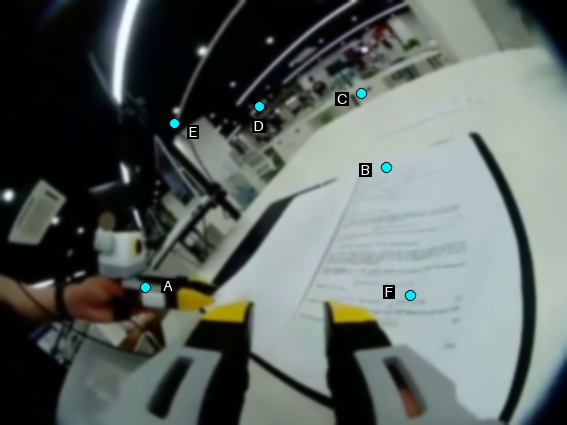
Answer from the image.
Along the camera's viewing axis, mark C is 183.9 centimeters out.
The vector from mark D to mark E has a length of 244.6 centimeters.
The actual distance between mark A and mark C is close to 242.5 centimeters.
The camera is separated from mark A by 20.1 centimeters.
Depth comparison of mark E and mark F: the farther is mark E.
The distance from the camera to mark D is 505.9 centimeters.
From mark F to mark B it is 20.4 centimeters.
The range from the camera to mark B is 25.8 centimeters.
